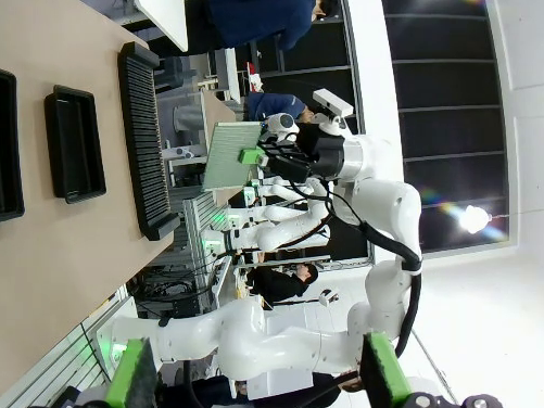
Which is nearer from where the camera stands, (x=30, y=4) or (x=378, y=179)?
(x=30, y=4)

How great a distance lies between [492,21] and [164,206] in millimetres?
5544

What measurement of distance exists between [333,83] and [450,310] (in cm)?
334.5

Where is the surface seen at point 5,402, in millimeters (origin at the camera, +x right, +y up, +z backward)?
(-445, -328, -488)

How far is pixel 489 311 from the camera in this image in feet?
12.01

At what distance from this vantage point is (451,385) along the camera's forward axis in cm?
280.3

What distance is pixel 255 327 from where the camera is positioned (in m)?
0.92

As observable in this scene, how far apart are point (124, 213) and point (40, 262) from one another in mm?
333

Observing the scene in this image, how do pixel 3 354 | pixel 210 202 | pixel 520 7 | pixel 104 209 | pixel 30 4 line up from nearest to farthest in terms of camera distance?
pixel 3 354 < pixel 30 4 < pixel 104 209 < pixel 210 202 < pixel 520 7

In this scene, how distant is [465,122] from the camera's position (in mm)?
4998

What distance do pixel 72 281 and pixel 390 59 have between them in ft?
16.93

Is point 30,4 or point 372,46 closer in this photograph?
point 30,4

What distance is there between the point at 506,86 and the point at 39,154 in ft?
18.79

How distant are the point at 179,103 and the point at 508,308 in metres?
3.80

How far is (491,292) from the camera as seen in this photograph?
4.01 meters

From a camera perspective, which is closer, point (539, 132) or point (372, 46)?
point (539, 132)

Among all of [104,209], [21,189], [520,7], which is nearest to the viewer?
[21,189]

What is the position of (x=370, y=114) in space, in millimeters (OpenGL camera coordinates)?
(1323, 1202, -5058)

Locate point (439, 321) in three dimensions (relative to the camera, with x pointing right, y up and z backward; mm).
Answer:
(1772, -1223, -3756)

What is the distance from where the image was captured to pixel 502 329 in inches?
130.11

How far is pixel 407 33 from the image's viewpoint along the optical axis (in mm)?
4859

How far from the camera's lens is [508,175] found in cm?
486.3

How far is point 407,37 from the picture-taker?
4.87 m
